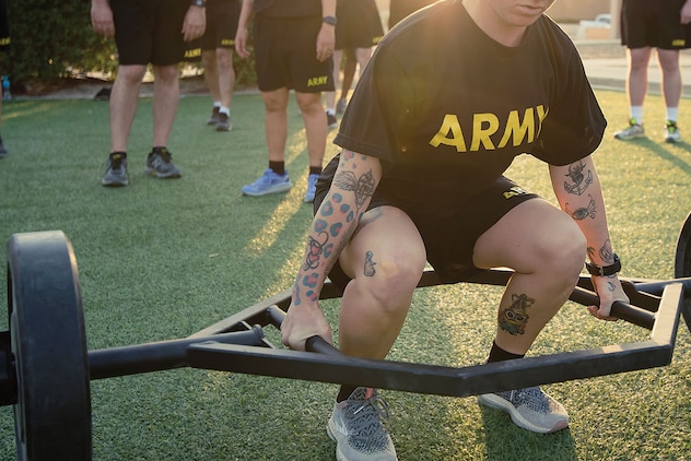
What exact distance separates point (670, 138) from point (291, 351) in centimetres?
534

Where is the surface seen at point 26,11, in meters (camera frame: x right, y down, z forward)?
(-4.05, -2.80, 10.18)

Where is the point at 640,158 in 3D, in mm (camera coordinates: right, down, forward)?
(2128, -514, 5507)

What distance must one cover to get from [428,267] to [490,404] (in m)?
0.42

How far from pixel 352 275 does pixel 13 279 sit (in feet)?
2.48

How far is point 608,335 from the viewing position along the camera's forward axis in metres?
2.62

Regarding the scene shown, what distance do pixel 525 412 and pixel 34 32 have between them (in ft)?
32.2

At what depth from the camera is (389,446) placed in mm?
1949

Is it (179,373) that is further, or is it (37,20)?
(37,20)

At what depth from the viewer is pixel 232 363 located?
1675 millimetres

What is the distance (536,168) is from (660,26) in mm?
1815

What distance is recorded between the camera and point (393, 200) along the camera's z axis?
201 cm

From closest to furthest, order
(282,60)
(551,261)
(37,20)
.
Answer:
(551,261) → (282,60) → (37,20)

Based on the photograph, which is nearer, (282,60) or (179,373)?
(179,373)

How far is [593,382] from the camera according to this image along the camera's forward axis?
2332 mm

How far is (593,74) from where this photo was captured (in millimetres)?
11341

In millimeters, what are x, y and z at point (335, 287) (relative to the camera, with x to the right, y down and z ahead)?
(-25, 151, 2119)

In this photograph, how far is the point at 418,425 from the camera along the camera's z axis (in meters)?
2.15

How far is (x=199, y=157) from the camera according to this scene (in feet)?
20.4

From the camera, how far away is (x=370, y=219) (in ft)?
6.26

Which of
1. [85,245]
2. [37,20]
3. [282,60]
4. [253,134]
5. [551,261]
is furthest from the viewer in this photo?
[37,20]

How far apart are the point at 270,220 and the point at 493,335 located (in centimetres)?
188

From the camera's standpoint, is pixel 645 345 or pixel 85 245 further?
pixel 85 245
